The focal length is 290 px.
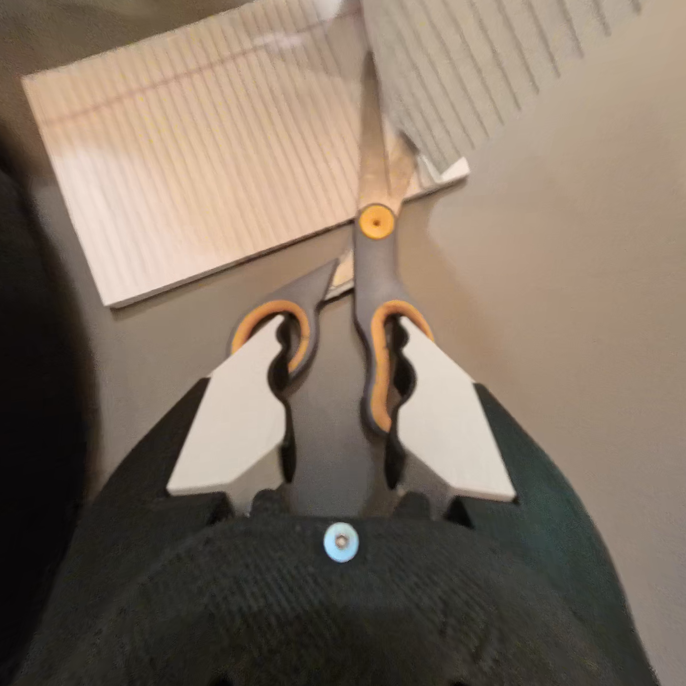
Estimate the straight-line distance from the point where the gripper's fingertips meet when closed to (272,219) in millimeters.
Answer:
65

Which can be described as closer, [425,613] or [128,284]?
[425,613]

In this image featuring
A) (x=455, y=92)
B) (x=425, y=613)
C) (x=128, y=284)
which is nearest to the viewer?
(x=425, y=613)

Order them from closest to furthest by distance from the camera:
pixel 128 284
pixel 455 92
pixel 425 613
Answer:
pixel 425 613 < pixel 455 92 < pixel 128 284

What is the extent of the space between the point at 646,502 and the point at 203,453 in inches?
8.65

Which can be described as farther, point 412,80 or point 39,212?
point 39,212

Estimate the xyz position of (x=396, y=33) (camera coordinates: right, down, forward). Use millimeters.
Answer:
(22, -126, 117)

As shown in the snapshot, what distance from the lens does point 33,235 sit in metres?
0.15

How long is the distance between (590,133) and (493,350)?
0.13 metres

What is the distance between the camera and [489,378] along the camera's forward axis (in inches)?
6.07

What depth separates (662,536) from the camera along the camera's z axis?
0.15 metres

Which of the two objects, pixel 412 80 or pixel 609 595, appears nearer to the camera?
pixel 609 595

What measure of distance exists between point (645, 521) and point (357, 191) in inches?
9.15

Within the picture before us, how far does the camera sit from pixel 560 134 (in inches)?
6.23

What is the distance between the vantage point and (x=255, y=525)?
52mm

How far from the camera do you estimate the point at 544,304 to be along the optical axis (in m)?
0.16

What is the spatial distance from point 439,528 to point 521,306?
14.1 centimetres

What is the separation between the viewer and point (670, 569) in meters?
0.15

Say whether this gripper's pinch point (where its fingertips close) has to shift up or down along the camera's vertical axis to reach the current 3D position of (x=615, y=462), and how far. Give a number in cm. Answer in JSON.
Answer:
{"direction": "down", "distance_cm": 7.8}

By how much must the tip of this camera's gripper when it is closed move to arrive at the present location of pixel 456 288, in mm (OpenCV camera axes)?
(61, -15, 3)

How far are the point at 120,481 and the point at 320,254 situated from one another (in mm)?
126

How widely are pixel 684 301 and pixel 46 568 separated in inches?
13.92

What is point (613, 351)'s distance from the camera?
6.11 inches

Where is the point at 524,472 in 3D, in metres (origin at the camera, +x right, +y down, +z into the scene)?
(0.041, 0.029, 0.065)

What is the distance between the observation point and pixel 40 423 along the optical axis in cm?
13.5

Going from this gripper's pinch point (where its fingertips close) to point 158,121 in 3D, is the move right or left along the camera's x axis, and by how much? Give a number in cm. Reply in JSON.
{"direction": "left", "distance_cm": 10.0}

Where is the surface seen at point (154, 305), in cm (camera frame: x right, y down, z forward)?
(-10.1, -2.0, 15.4)
